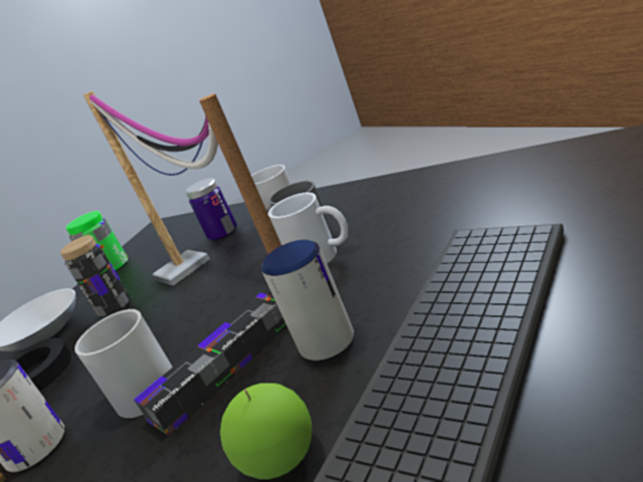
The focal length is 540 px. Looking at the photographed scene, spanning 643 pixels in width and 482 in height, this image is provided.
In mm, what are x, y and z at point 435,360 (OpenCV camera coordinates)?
(106, 112, 509)

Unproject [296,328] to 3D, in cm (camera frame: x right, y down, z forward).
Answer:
(-2.6, 9.4, 57.7)

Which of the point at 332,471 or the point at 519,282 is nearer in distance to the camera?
the point at 332,471

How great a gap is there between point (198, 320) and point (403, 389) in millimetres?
376

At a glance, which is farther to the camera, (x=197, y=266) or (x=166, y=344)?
(x=197, y=266)

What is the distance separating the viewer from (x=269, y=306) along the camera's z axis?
663mm

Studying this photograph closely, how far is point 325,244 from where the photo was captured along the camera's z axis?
782 mm

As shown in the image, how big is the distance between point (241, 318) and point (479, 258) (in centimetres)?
29.1

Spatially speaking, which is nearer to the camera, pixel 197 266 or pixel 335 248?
pixel 335 248

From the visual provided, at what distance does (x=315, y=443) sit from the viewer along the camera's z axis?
0.493m

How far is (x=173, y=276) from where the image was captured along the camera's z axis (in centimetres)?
90.7

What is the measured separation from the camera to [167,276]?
0.915 m

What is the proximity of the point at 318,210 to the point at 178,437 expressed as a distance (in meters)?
0.351

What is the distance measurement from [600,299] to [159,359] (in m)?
0.475

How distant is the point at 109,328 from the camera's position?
65.4 cm

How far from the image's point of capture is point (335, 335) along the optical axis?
0.581 m

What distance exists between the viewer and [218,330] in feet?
2.149

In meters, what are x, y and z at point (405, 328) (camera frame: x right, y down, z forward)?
(0.086, 0.091, 0.566)

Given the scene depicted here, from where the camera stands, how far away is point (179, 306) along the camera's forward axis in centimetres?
83.3

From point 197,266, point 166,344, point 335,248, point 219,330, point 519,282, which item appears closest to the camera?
point 519,282

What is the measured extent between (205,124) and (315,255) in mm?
216

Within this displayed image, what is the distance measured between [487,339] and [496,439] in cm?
11.1

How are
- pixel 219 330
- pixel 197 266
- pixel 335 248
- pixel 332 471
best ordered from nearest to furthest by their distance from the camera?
1. pixel 332 471
2. pixel 219 330
3. pixel 335 248
4. pixel 197 266
